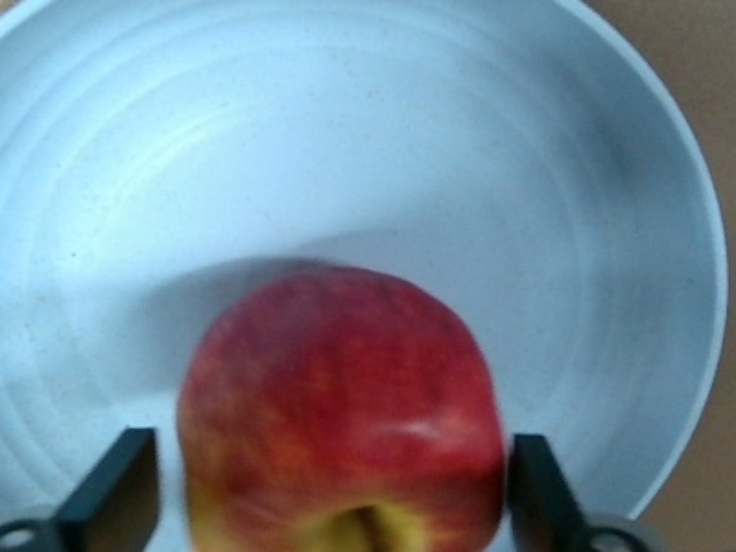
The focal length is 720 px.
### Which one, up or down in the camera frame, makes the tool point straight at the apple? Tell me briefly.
Up, in its own frame.

